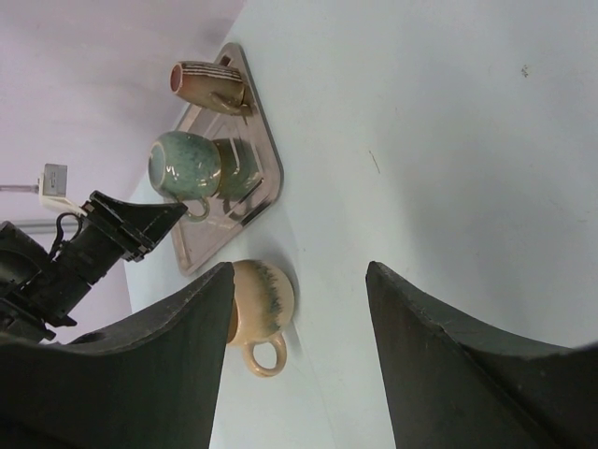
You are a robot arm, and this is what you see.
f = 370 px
### Between the spot at pixel <151, 59> and the spot at pixel <298, 153>, what's closest to the camera? Use a full sentence.
Between the spot at pixel <151, 59> and the spot at pixel <298, 153>, the one closer to the camera is the spot at pixel <298, 153>.

### I want to know how far the spot at pixel <299, 423> is from the camera. Give it in centimeters. Use a full sentence.
The spot at pixel <299, 423> is at a depth of 45.8 cm.

### The spot at pixel <403, 414> and the spot at pixel <282, 377>: which of them is farther from the lens? Use a full sentence.
Comparing how far the spot at pixel <403, 414> and the spot at pixel <282, 377> are from the camera, the farther is the spot at pixel <282, 377>.

### quick check: the spot at pixel <263, 351> or the spot at pixel <19, 238> closer to cam? Use a full sentence.
Of the spot at pixel <263, 351> and the spot at pixel <19, 238>, the shallower in depth is the spot at pixel <19, 238>.

### In three-dimensional space, how far apart are the spot at pixel <298, 153> and the spot at pixel <151, 59>? Give it in centimeters. Use a full sentence.
The segment joining the spot at pixel <298, 153> and the spot at pixel <151, 59> has a length of 30.4 cm.

### Taking depth into account, what's the distance between the spot at pixel <282, 377> and the spot at pixel <263, 351>? Give it in centimeters. Use a full sentence.
The Euclidean distance from the spot at pixel <282, 377> to the spot at pixel <263, 351> measures 4.8 cm.

